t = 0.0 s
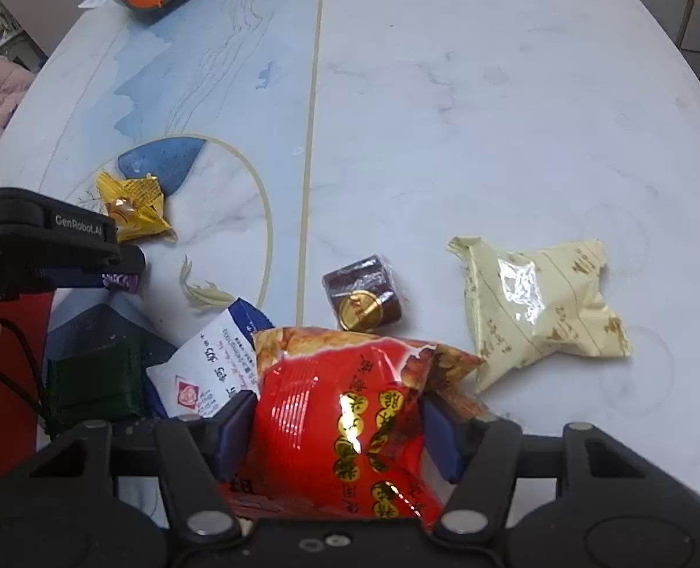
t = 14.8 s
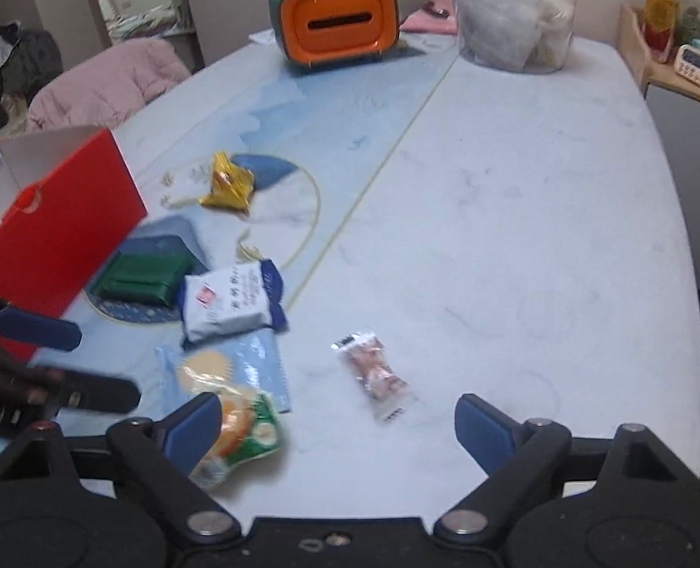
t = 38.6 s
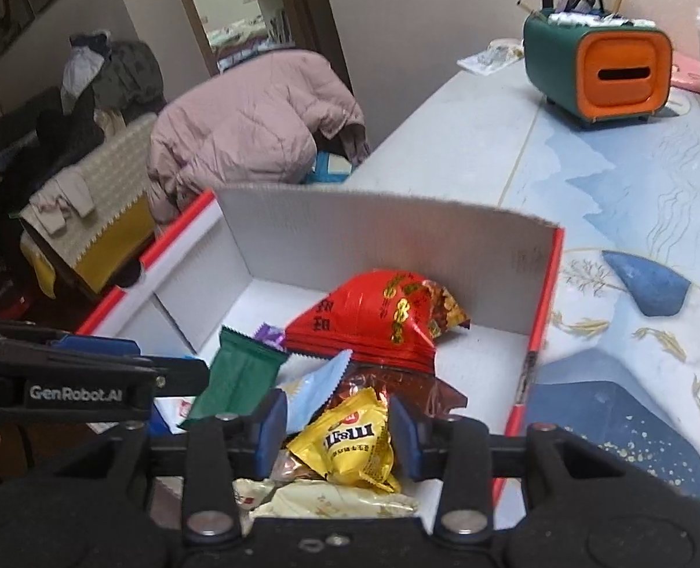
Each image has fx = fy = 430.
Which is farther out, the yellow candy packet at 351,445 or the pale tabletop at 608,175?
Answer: Ranking the yellow candy packet at 351,445 and the pale tabletop at 608,175 by depth, the farther comes out as the pale tabletop.
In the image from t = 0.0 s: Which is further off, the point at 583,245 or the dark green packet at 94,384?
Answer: Between the point at 583,245 and the dark green packet at 94,384, the greater distance from the camera belongs to the dark green packet at 94,384.
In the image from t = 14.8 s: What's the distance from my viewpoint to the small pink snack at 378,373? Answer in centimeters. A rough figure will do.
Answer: The distance from the camera to the small pink snack at 378,373 comes out to 24 centimetres.
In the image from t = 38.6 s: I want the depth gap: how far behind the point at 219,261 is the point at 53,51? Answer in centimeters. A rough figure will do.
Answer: Taking the point at 219,261 as the reference, the point at 53,51 is farther away by 143 centimetres.
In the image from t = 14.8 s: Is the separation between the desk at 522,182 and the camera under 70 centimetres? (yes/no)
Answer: Yes.
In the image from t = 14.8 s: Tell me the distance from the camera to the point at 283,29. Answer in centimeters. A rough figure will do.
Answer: The point at 283,29 lies at roughly 55 centimetres from the camera.
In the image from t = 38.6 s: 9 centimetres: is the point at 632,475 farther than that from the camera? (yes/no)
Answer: No.
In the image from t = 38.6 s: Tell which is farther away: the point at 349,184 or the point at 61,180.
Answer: Of the two, the point at 349,184 and the point at 61,180, the farther is the point at 61,180.
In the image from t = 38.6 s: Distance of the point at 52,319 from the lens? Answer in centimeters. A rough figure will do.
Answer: The estimated depth of the point at 52,319 from the camera is 163 centimetres.
